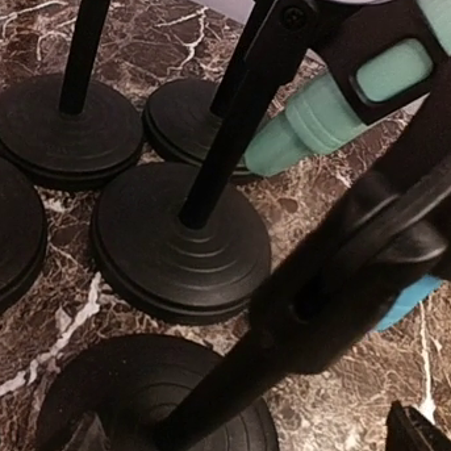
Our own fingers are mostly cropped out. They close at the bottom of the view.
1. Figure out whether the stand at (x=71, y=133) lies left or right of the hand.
left
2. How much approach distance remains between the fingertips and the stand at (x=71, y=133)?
approximately 203 mm
